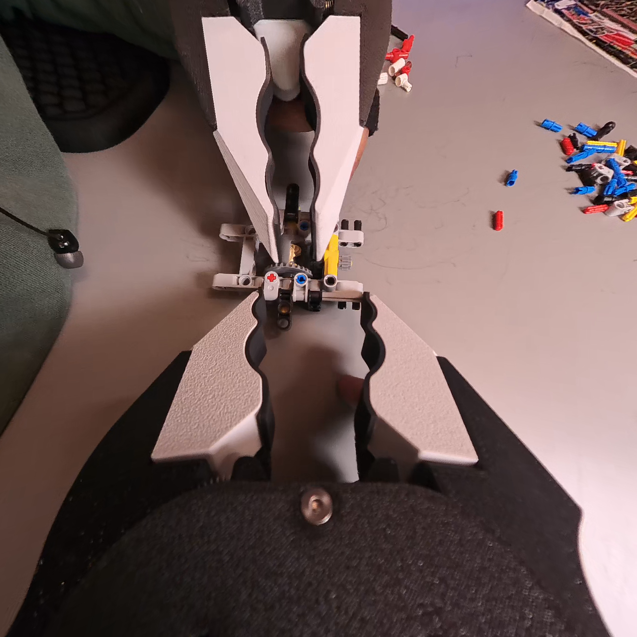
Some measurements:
> Say which is nearer to the lens: the spot at (326,610) or the spot at (604,337).
[A] the spot at (604,337)
[B] the spot at (326,610)
B
> Would you say the spot at (580,96) sits under 6 in away from the camera?
[A] Yes
[B] No
B
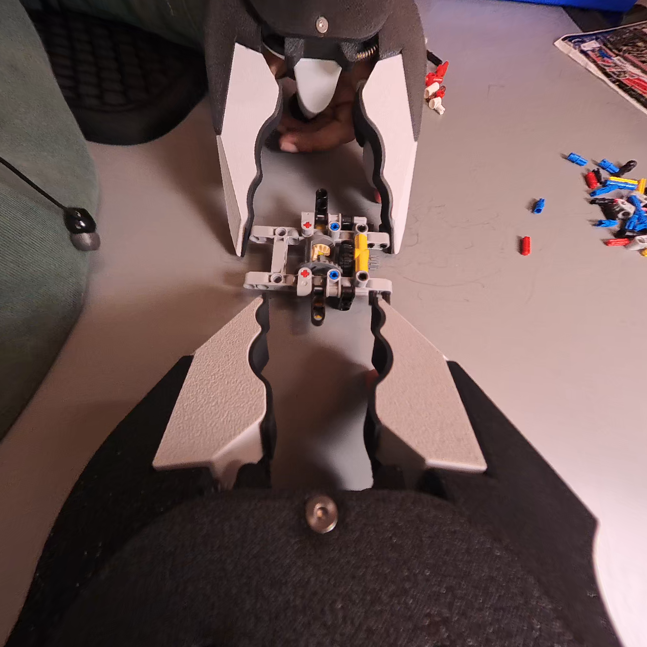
> Say which is nearer to the lens: the spot at (217,413) or the spot at (90,377).
[A] the spot at (217,413)
[B] the spot at (90,377)
A
> Would you say the spot at (12,75) sits under 3 in away from the camera?
[A] No
[B] Yes
A
